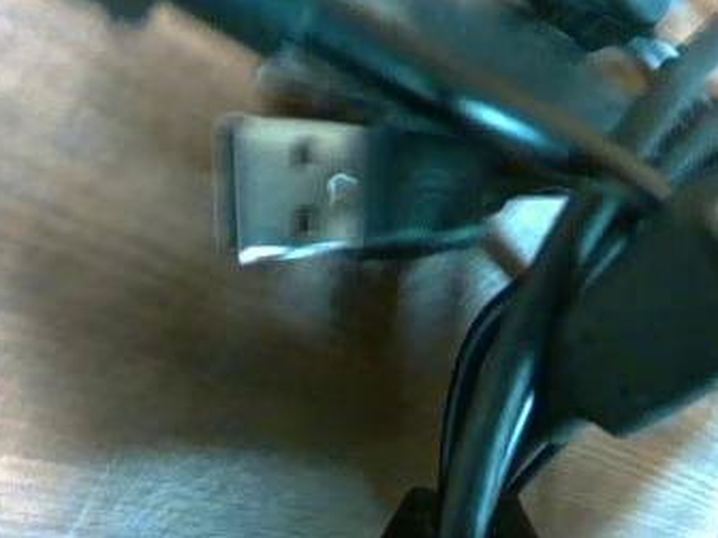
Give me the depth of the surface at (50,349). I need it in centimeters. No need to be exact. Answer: 7 cm.
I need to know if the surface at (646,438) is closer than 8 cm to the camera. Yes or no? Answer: No.
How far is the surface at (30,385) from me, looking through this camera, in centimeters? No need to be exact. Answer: 7 cm.
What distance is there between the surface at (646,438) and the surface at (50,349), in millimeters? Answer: 103 mm.
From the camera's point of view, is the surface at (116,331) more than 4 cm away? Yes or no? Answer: Yes.
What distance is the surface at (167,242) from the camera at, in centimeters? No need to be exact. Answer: 7 cm.
